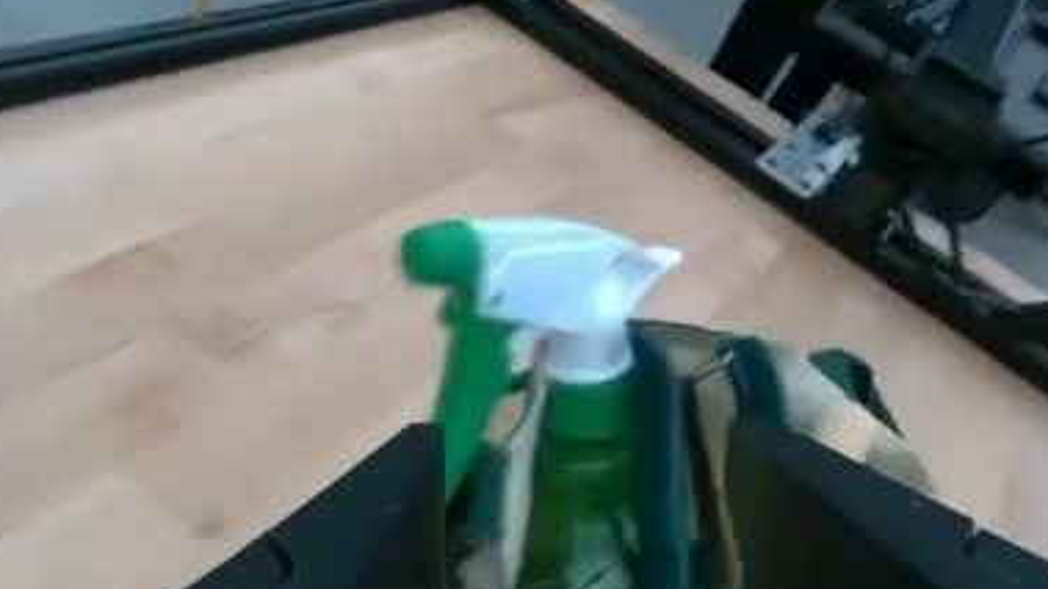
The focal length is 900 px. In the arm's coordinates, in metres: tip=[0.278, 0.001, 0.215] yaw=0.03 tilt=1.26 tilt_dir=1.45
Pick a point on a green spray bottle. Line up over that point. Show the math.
Green spray bottle: pixel (548, 280)
Where the gripper would land: below the picture
Error right in the picture ≈ 0.023 m
Error up in the picture ≈ 0.098 m
Picture right, in the arm's axes = (cos(yaw), sin(yaw)) = (cos(0.03), sin(0.03)) = (1.000, 0.030)
Picture up, in the arm's axes = (-sin(yaw), cos(yaw)) = (-0.030, 1.000)
Move = error right × picture right + error up × picture up = 0.023 × (1.000, 0.030) + 0.098 × (-0.030, 1.000) = (0.020, 0.099) m
New position = tip + move = (0.278, 0.001) + (0.020, 0.099) = (0.298, 0.100) m
Length of the move = √(0.020² + 0.099²) = 0.101 m
Already lined up (within 0.02 m)? 0.101 ≥ 0.02, so no
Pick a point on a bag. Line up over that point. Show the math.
Bag: pixel (714, 377)
Where the gripper would land: below the picture
Error right in the picture ≈ 0.078 m
Error up in the picture ≈ 0.098 m
Picture right, in the arm's axes = (cos(yaw), sin(yaw)) = (cos(0.03), sin(0.03)) = (1.000, 0.030)
Picture up, in the arm's axes = (-sin(yaw), cos(yaw)) = (-0.030, 1.000)
Move = error right × picture right + error up × picture up = 0.078 × (1.000, 0.030) + 0.098 × (-0.030, 1.000) = (0.075, 0.100) m
New position = tip + move = (0.278, 0.001) + (0.075, 0.100) = (0.353, 0.101) m
Length of the move = √(0.075² + 0.100²) = 0.125 m
Already lined up (within 0.02 m)? 0.125 ≥ 0.02, so no
